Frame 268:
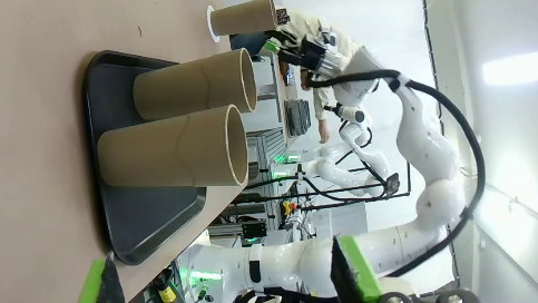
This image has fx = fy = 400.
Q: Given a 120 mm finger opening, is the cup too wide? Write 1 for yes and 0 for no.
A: 0
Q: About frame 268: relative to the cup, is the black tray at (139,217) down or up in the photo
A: down
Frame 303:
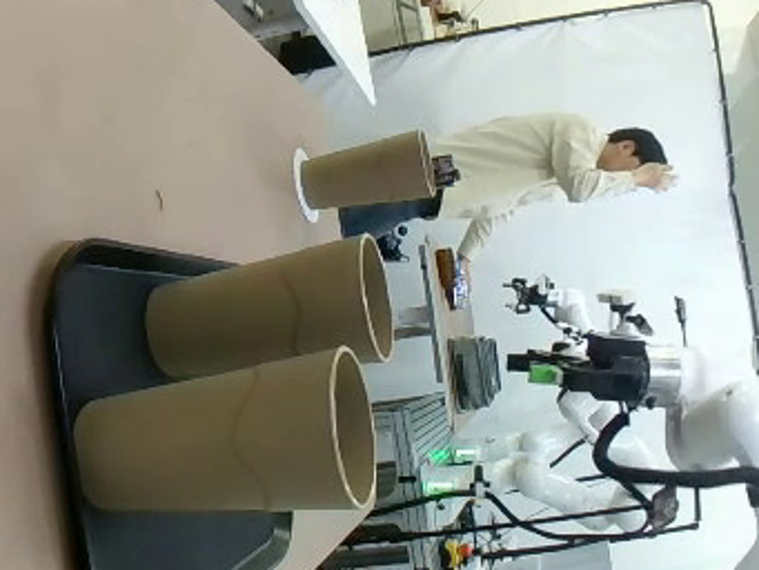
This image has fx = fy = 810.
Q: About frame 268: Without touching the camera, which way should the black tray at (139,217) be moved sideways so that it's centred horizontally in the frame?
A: right
